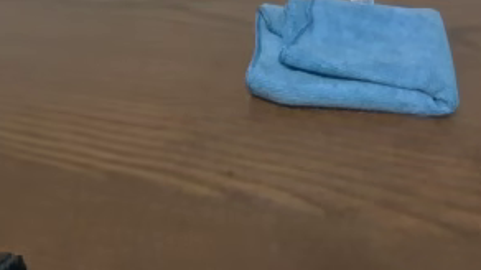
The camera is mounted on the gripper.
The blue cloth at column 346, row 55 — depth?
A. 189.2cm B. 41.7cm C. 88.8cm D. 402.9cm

B. 41.7cm

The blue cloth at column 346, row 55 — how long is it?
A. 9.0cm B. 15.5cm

B. 15.5cm

